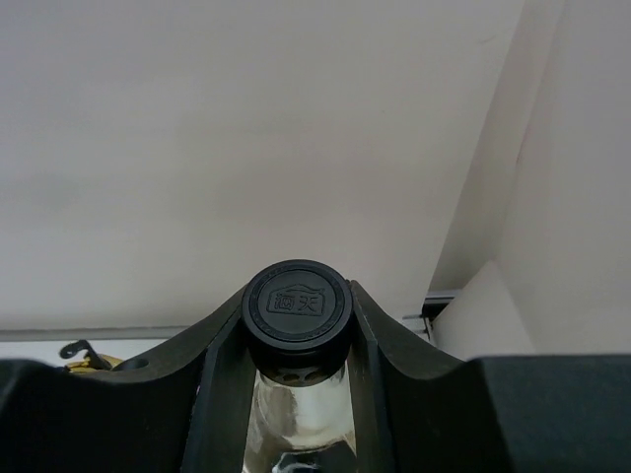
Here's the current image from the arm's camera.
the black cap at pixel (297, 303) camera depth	0.109 metres
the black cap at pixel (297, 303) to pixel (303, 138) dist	0.329 metres
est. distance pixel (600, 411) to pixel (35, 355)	0.737 metres
